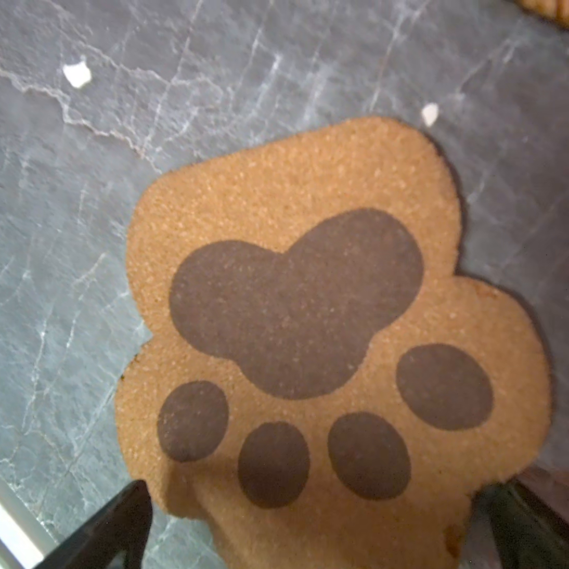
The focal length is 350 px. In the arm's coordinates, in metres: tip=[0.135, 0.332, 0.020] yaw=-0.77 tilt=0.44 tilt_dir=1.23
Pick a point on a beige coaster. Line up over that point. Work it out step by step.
Beige coaster: pixel (334, 391)
Where the gripper would land: (314, 493)
Gap right in the image ~ 0.005 m
Gap up in the image ~ 0.027 m
Image right, in the arm's axes = (cos(yaw), sin(yaw)) = (cos(-0.77), sin(-0.77)) = (0.718, -0.696)
Image up, in the arm's axes = (-sin(yaw), cos(yaw)) = (0.696, 0.718)
Move = gap right * image right + gap up * image up = 0.005 * (0.718, -0.696) + 0.027 * (0.696, 0.718) = (0.022, 0.016) m
New position = tip + move = (0.135, 0.332) + (0.022, 0.016) = (0.157, 0.348) m
Length of the move = sqrt(0.022**2 + 0.016**2) = 0.027 m
Already lined up (within 0.02 m)? 0.027 >= 0.02, so no
